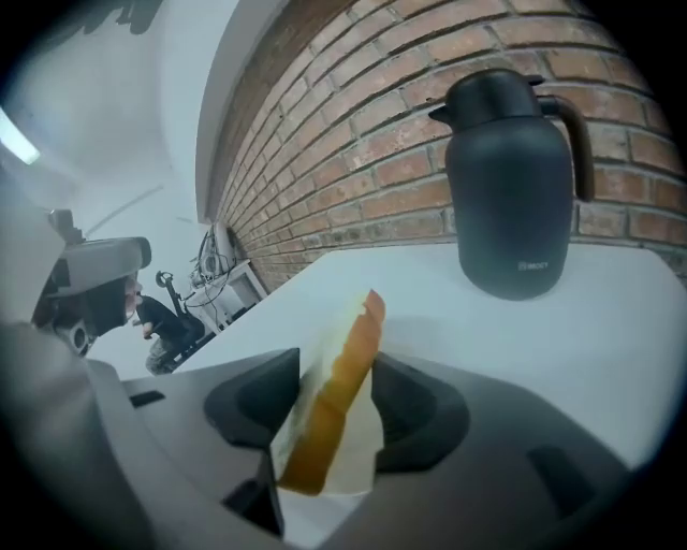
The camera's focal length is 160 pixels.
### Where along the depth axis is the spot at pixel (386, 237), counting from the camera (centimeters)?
Approximately 37.3 cm

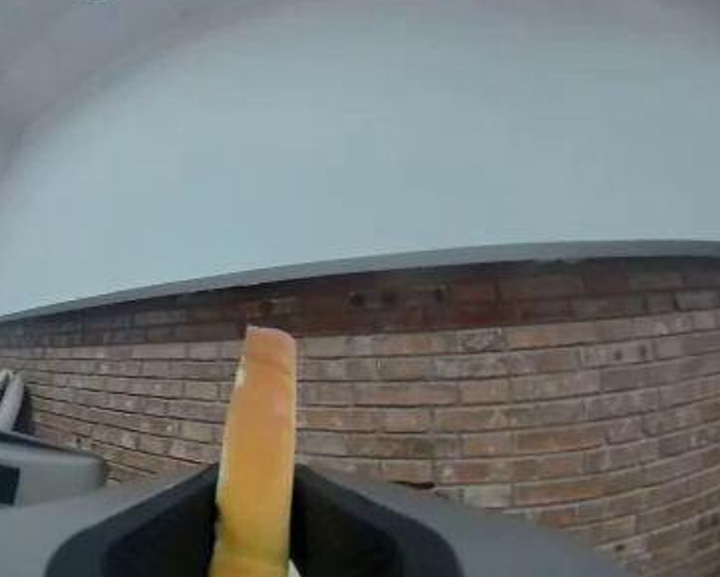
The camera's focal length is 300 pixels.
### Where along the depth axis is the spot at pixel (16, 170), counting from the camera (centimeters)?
Approximately 109.8 cm

